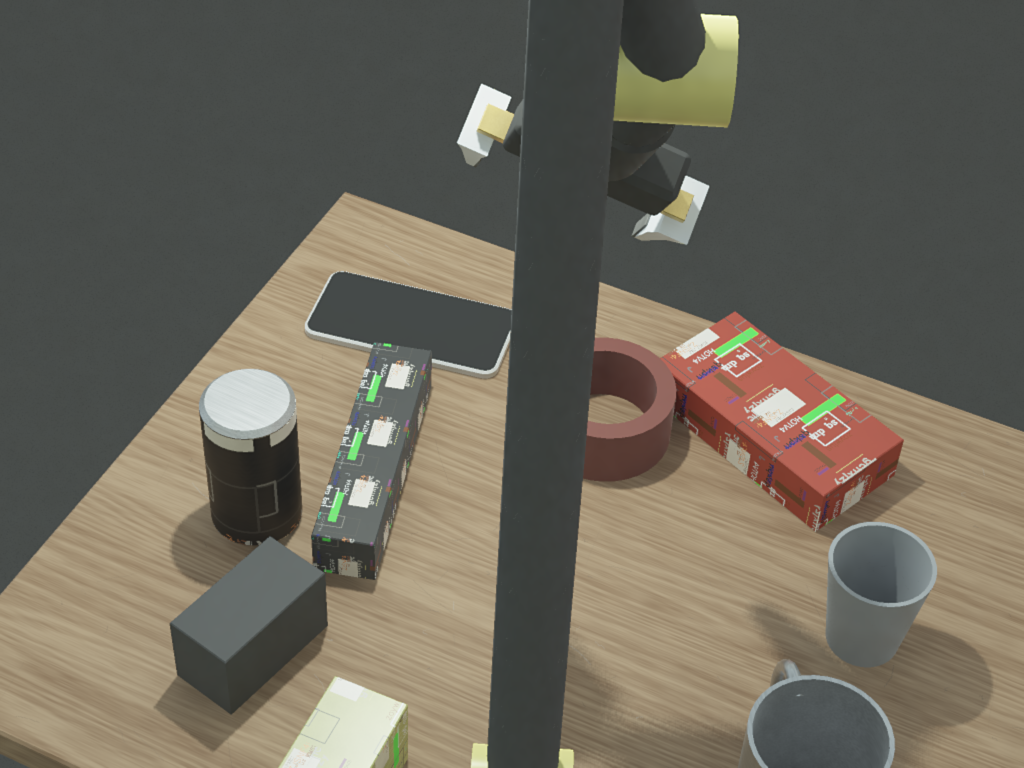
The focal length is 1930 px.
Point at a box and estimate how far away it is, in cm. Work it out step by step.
Location: (372, 462)
Edges: (339, 450), (406, 469)
Size in pixels = √((406 - 339)² + (469 - 450)²) = 70 px
Physical size ≈ 5.0 cm
Distance from the camera = focal length × physical size / size in pixels = 1930 × 5.0 / 70 = 137.9 cm
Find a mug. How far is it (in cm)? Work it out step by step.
Location: (815, 725)
Edges: (750, 713), (883, 713)
Size in pixels = 883 - 750 = 133 px
Physical size ≈ 8.1 cm
Distance from the camera = focal length × physical size / size in pixels = 1930 × 8.1 / 133 = 117.5 cm
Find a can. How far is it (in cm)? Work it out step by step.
Location: (251, 456)
Edges: (205, 460), (298, 453)
Size in pixels = √((298 - 205)² + (460 - 453)²) = 93 px
Physical size ≈ 6.4 cm
Distance from the camera = focal length × physical size / size in pixels = 1930 × 6.4 / 93 = 132.8 cm
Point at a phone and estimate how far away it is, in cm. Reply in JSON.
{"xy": [411, 322], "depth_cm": 154.4}
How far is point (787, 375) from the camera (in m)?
1.472
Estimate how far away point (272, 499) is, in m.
1.354
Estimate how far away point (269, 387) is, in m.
1.331
